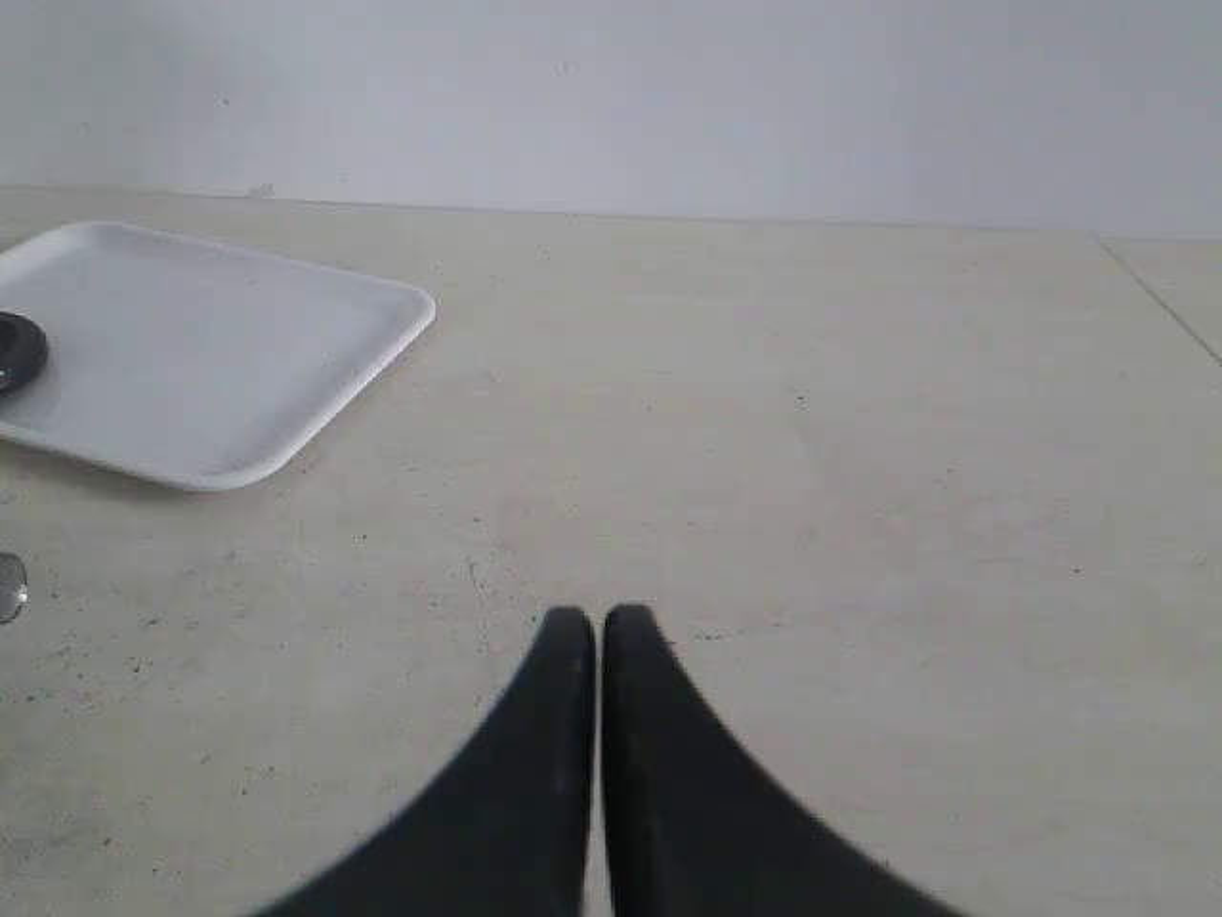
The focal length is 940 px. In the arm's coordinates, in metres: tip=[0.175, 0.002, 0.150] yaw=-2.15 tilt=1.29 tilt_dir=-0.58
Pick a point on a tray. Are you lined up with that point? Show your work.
Tray: pixel (210, 356)
Spot straight below the gripper: below the picture
Offset right in the picture ≈ -0.196 m
Offset up in the picture ≈ 0.338 m
Picture right, in the arm's axes = (cos(yaw), sin(yaw)) = (cos(-2.15), sin(-2.15)) = (-0.547, -0.837)
Picture up, in the arm's axes = (-sin(yaw), cos(yaw)) = (0.837, -0.547)
Move = offset right × picture right + offset up × picture up = -0.196 × (-0.547, -0.837) + 0.338 × (0.837, -0.547) = (0.390, -0.021) m
New position = tip + move = (0.175, 0.002) + (0.390, -0.021) = (0.565, -0.019) m
Length of the move = √(0.390² + (-0.021)²) = 0.391 m
Lined up (within 0.02 m)? 0.391 ≥ 0.02, so no
